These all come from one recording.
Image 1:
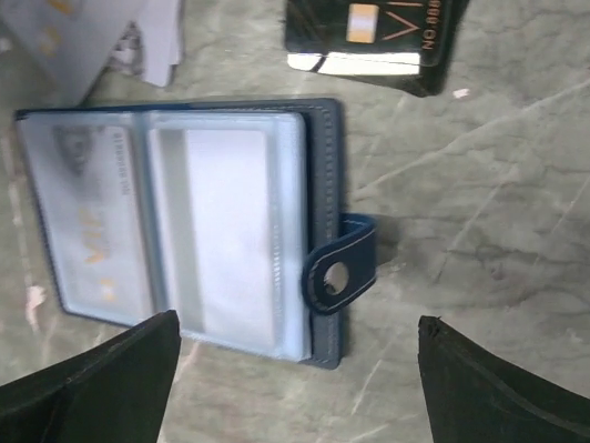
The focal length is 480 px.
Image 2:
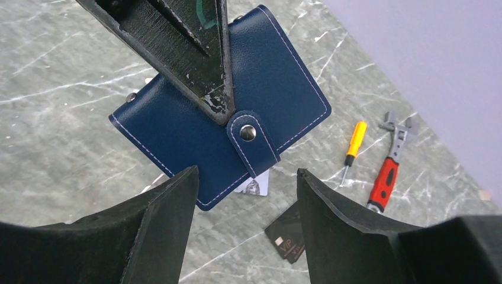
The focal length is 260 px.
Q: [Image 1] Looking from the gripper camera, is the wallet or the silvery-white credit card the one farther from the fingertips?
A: The silvery-white credit card
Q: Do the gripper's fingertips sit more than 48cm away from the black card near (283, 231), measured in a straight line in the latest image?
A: No
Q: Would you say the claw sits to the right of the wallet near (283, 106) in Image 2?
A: No
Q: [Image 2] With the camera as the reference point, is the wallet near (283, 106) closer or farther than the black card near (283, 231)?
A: Closer
